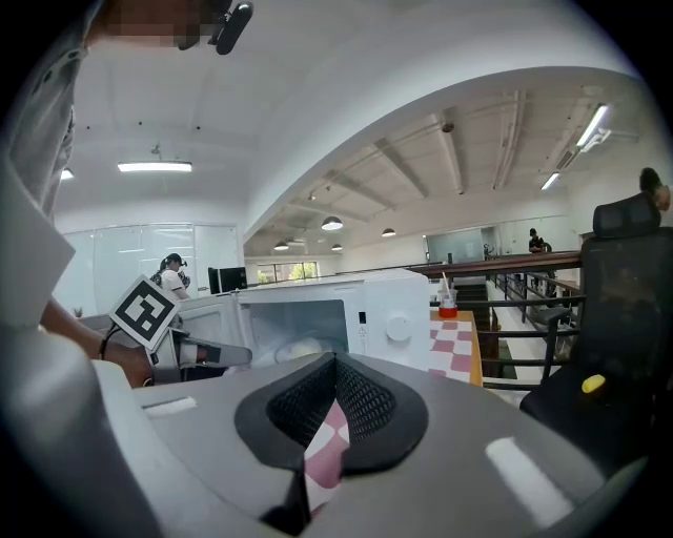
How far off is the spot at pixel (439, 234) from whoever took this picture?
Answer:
~452 cm
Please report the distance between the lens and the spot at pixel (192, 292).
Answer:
~253 cm
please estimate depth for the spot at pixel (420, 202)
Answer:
~467 cm
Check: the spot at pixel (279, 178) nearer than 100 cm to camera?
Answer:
Nope
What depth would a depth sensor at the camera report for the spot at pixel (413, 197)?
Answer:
~467 cm
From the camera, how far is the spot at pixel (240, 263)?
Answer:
~318 cm
